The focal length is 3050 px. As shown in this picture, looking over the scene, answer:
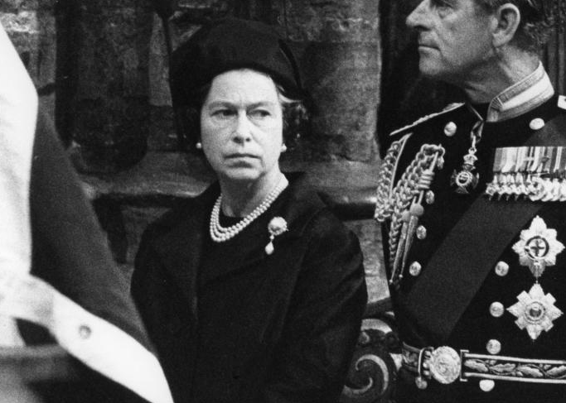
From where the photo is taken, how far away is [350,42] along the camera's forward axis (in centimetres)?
955

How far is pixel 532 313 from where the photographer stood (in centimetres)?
572

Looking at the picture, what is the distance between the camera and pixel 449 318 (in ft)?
19.3

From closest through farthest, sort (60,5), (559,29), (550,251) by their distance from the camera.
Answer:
(550,251)
(559,29)
(60,5)

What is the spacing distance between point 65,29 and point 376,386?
5.38 ft

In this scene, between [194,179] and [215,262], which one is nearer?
[215,262]

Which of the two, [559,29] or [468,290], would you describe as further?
[559,29]

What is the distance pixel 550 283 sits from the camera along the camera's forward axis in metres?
5.73

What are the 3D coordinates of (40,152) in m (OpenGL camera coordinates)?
(-0.25, 0.05, -3.13)

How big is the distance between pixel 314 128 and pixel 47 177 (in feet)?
21.3

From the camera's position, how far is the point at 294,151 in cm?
959

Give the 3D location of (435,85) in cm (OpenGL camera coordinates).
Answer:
(50, 38, -1010)

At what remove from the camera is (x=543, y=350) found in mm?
5739

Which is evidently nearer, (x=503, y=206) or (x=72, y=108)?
(x=503, y=206)

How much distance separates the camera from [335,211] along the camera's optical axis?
30.3 ft

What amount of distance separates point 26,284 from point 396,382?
3298 millimetres

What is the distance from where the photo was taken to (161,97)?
971 centimetres

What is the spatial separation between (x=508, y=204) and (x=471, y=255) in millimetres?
140

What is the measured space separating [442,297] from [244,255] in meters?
0.44

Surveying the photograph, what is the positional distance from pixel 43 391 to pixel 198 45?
3.29 metres

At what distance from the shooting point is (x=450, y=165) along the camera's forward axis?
621 cm

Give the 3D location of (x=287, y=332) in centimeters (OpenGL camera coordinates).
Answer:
(1, -25, -592)

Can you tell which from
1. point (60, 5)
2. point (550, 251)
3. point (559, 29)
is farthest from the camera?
point (60, 5)
